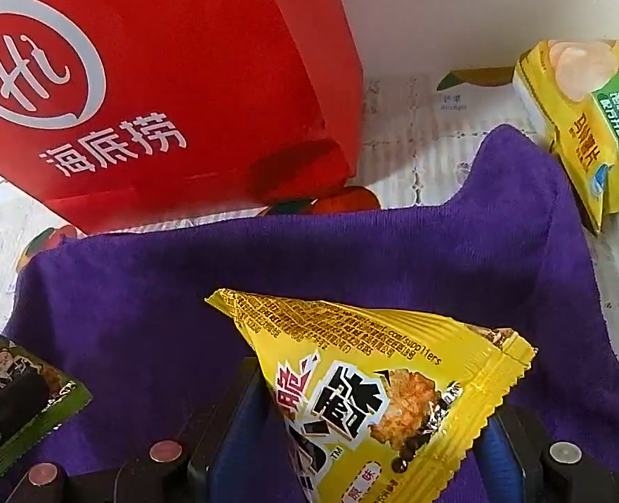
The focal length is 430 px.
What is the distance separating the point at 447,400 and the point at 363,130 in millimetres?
219

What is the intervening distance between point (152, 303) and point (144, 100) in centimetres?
11.9

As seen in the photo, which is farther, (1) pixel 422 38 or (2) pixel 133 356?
(1) pixel 422 38

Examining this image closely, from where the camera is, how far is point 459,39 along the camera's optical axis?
0.26 m

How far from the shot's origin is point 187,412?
20.4cm

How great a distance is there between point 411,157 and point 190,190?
132 mm

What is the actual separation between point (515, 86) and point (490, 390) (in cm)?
21.7

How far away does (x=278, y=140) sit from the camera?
0.647 feet

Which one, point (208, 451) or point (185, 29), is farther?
point (185, 29)

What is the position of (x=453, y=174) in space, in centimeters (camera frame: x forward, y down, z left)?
(23.6, -4.5, -8.2)

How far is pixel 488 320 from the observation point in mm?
179

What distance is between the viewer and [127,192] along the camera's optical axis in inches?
9.61

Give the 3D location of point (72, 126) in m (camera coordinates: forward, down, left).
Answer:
(0.183, -0.061, 0.119)

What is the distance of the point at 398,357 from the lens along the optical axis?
0.295 feet

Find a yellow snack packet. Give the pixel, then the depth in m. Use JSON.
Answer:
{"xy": [379, 412], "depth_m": 0.085}

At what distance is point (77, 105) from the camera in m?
0.17

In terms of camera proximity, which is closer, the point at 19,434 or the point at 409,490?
the point at 409,490

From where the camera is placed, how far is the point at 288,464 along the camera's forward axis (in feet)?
0.58
